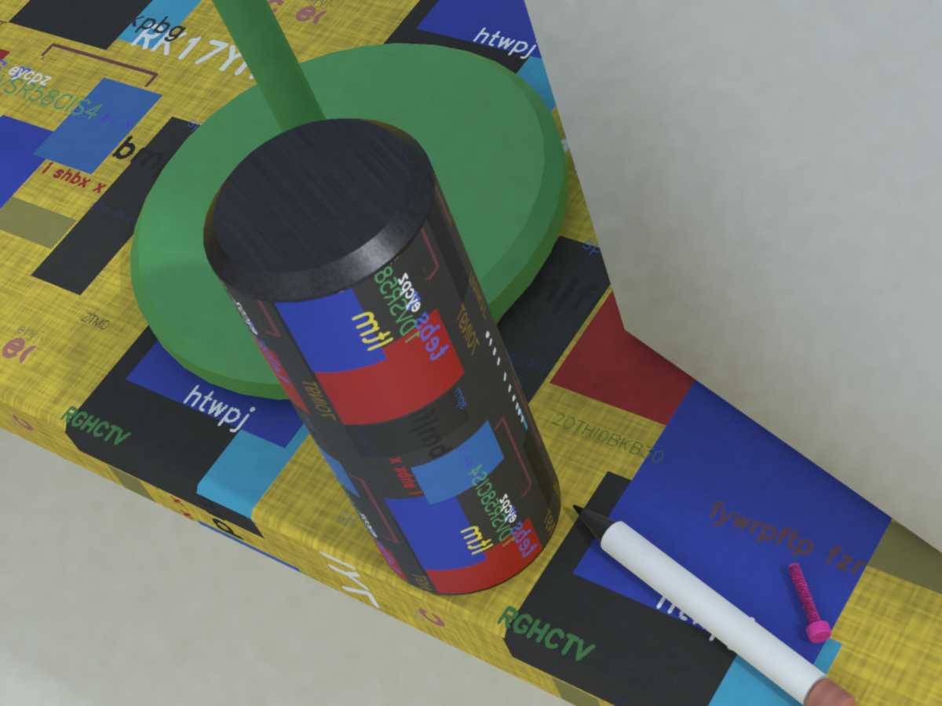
I'm wondering how far the surface at (458, 565) is from the can at pixel (387, 348). Roughly is fine. Say it as you would aloud. -> Four inches.
does the bolt at pixel (816, 625) sit further than 8 inches away from the lens
Write 1 for yes and 0 for no. -> 1
Okay, the surface at (464, 93) versus the can at pixel (387, 348): which one's closer to the camera? -> The can at pixel (387, 348).
Estimate the camera's range to the pen at pixel (716, 614). Roughly is fine. Say it as you would aloud. -> Sixteen inches.
Looking at this photo, what's the depth of the surface at (374, 108)? Roughly is fine. Say it as you would aloud. -> Twenty-one inches.
Give me the depth of the surface at (615, 139). Roughly is fine. Say it as you would aloud. -> Fifteen inches.
What's the range from the camera to the surface at (673, 220)? Roughly is fine. Say it as you would aloud. -> Sixteen inches.
From the camera, how far is the surface at (834, 417)? Roughly is fine. Say it as you would aloud. -> Sixteen inches.
